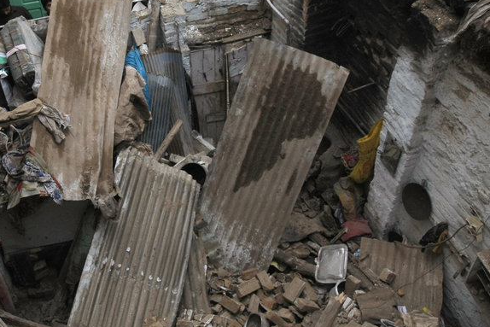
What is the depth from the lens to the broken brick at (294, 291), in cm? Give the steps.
Edge pixels: (302, 278), (285, 300)
True size across the view ~ 25.9 cm
Apparent size = sqrt((302 - 285)**2 + (300 - 278)**2) = 28 px
Focal length ~ 500 px
Depth = focal length * true size / apparent size = 500 * 25.9 / 28 = 462.5 cm
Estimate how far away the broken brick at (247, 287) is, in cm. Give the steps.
Edge pixels: (236, 294), (259, 283)
True size across the view ~ 24.5 cm
Apparent size = sqrt((259 - 236)**2 + (294 - 283)**2) = 25 px
Depth = focal length * true size / apparent size = 500 * 24.5 / 25 = 490.0 cm
